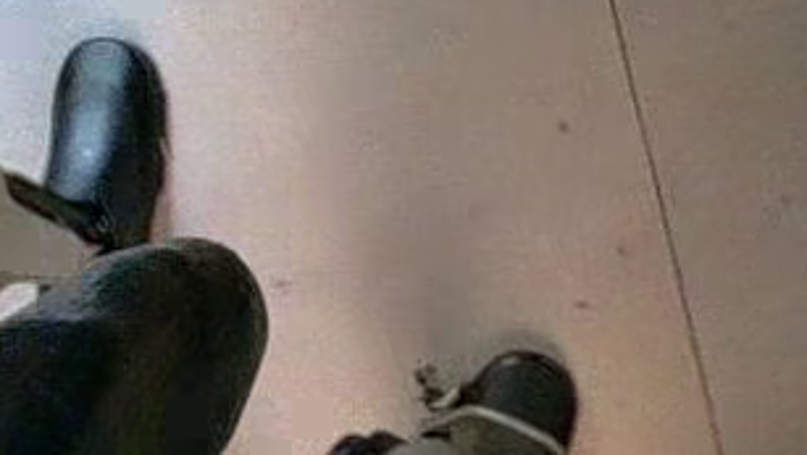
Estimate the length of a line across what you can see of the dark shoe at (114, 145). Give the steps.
Real span ≈ 6.3 cm
Edge pixels: (52, 139), (164, 151)
Span in pixels = √((164 - 52)² + (151 - 139)²) = 113 px
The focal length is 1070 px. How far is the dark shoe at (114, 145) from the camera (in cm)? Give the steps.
Depth = focal length · real span / span in pixels = 1070 · 6.3 / 113 = 59.7 cm
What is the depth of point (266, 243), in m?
0.64
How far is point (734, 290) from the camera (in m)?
0.59
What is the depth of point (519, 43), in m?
0.60
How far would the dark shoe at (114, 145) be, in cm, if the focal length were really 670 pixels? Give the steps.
Depth = focal length · real span / span in pixels = 670 · 6.3 / 113 = 37.4 cm
